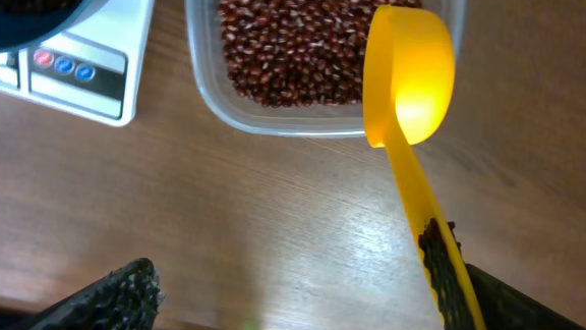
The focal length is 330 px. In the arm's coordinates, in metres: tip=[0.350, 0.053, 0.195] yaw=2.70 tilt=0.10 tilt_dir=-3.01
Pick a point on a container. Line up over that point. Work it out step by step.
Container: pixel (315, 121)
Spot straight below the gripper: (291, 137)
Offset right in the image ≈ 0.015 m
Offset up in the image ≈ 0.010 m
Image right, in the arm's axes = (cos(yaw), sin(yaw)) = (cos(2.70), sin(2.70)) = (-0.904, 0.427)
Image up, in the arm's axes = (-sin(yaw), cos(yaw)) = (-0.427, -0.904)
Move = offset right × image right + offset up × image up = 0.015 × (-0.904, 0.427) + 0.010 × (-0.427, -0.904) = (-0.018, -0.003) m
Goal = tip + move = (0.350, 0.053) + (-0.018, -0.003) = (0.332, 0.050) m
Length of the move = √((-0.018)² + (-0.003)²) = 0.018 m
Lined up to begin with (within 0.02 m)? 0.018 < 0.02, so yes
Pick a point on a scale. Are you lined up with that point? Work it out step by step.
Scale: pixel (73, 74)
Spot straight below the gripper: (291, 137)
Offset right in the image ≈ -0.160 m
Offset up in the image ≈ 0.034 m
Image right, in the arm's axes = (cos(yaw), sin(yaw)) = (cos(2.70), sin(2.70)) = (-0.904, 0.427)
Image up, in the arm's axes = (-sin(yaw), cos(yaw)) = (-0.427, -0.904)
Move = offset right × image right + offset up × image up = -0.160 × (-0.904, 0.427) + 0.034 × (-0.427, -0.904) = (0.130, -0.099) m
Goal = tip + move = (0.350, 0.053) + (0.130, -0.099) = (0.480, -0.046) m
Length of the move = √(0.130² + (-0.099)²) = 0.163 m
Lined up (within 0.02 m)? 0.163 ≥ 0.02, so no
